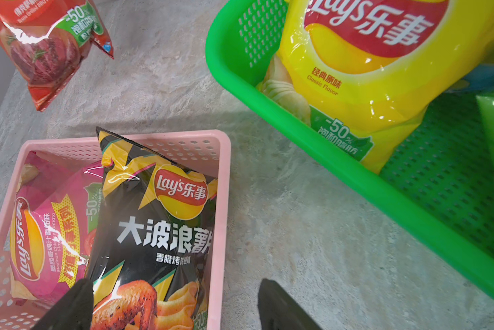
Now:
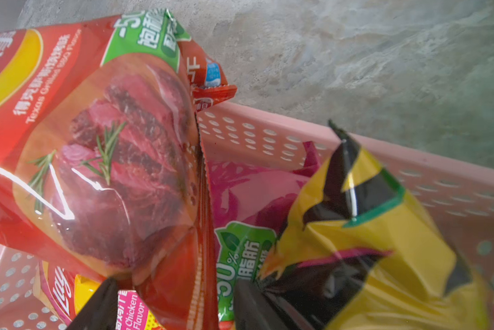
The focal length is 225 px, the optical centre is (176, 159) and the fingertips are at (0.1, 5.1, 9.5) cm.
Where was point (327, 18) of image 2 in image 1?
[162, 84]
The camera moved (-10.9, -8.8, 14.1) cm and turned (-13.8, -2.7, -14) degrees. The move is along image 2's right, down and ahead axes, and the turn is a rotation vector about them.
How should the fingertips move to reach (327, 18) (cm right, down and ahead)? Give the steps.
Same point in image 1: (162, 84)
Lens distortion: small
Without the rotation = (162, 84) rotated by (13.8, 2.7, 14) degrees = (199, 18)
Disparity in x = 199 − 327 = -128 px
Pixels from centre = 199 − 176 = 23 px
Depth = (focal length × move right − pixels from centre × move ahead) / disparity = (225 × (-10.9) − 23 × 14.1) / (-128) = (-2452.5 − 324.3) / (-128) = -2776.8 / (-128) = 21.7 cm
Right of the camera ≈ 14.7 cm
Down from the camera ≈ -12.8 cm
Offset = (right, down, depth) − fingertips = (14.7, -12.8, 21.7) − (0.1, 5.1, 9.5) = (14.6, -17.9, 12.2) cm
Between the fingers? no
